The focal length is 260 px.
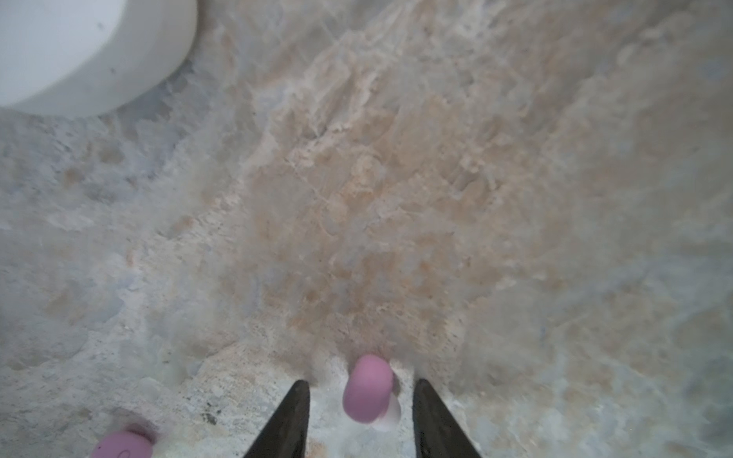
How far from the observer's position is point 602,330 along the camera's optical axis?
8.5 cm

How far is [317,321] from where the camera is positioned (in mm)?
92

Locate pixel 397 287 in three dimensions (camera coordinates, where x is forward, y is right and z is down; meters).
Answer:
(0.087, 0.010, 0.019)

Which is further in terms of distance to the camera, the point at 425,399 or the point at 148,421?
the point at 148,421

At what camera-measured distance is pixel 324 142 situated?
0.079 metres

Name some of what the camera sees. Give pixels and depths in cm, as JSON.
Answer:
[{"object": "lilac earbud", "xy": [366, 388], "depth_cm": 8.5}, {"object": "closed white case", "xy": [76, 45], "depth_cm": 5.4}]

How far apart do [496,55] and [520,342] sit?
0.267ft

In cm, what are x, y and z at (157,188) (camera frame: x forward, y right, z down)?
(8.5, -6.9, -1.2)

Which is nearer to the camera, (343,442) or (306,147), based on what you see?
(306,147)

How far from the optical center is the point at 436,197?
0.080 meters

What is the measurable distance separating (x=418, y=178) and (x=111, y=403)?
0.515 feet

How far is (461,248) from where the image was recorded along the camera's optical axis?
0.083 m

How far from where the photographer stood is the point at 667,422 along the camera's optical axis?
9.1 cm

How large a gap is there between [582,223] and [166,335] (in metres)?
0.148

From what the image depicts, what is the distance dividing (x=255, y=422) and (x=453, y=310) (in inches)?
3.62

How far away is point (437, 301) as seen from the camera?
0.287ft

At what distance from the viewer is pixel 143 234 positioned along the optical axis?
0.089 meters
